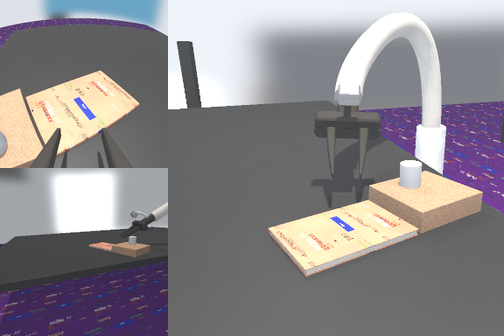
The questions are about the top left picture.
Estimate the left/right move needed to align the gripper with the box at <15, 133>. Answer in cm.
Left 8.5 centimeters.
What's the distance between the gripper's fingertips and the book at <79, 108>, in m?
Roughly 0.085 meters.
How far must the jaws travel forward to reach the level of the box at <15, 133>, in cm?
Roughly 1.2 centimeters.
